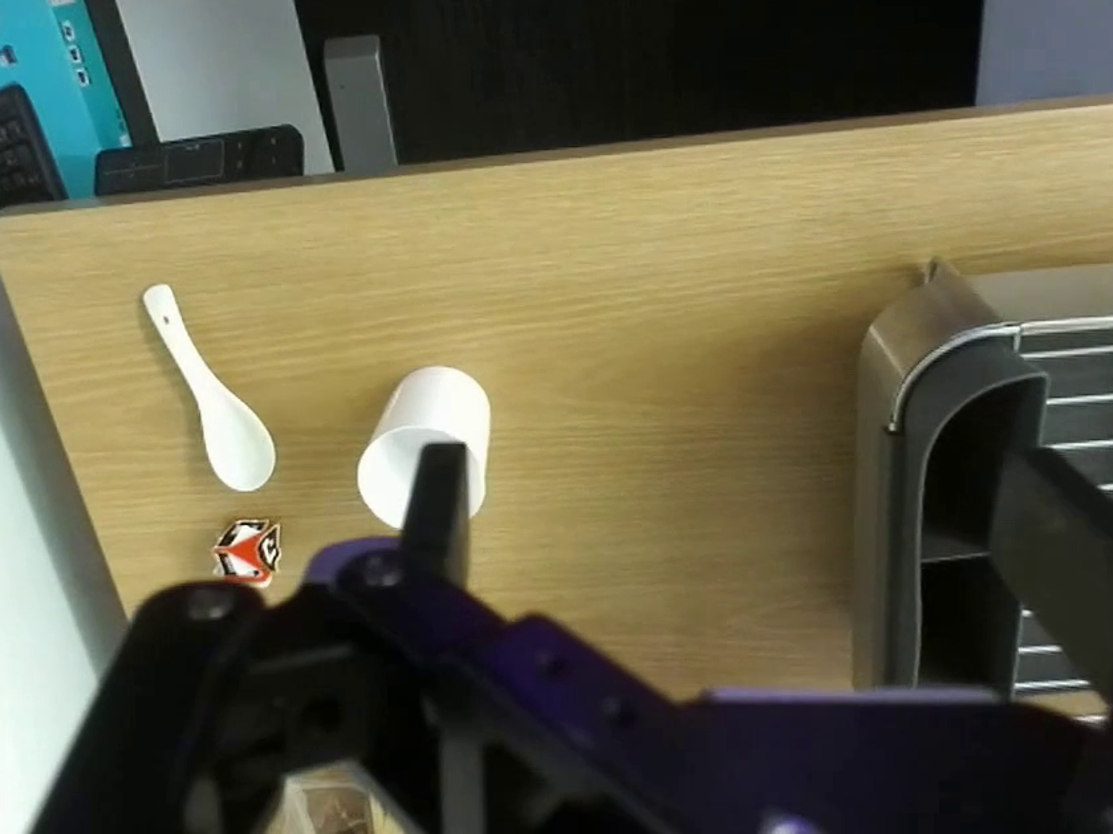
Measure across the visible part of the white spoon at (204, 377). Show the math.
Actual size ≈ 14.6 cm
Edge pixels: (158, 284), (259, 487)
Apparent size = √((259 - 158)² + (487 - 284)²) = 227 px
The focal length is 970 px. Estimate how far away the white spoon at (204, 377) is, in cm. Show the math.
Depth = focal length × actual size / apparent size = 970 × 14.6 / 227 = 62.4 cm
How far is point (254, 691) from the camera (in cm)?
10.2
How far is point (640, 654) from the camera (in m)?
0.71
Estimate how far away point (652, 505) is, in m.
0.65
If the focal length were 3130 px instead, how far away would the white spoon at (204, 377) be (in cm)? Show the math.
Depth = focal length × actual size / apparent size = 3130 × 14.6 / 227 = 201.3 cm
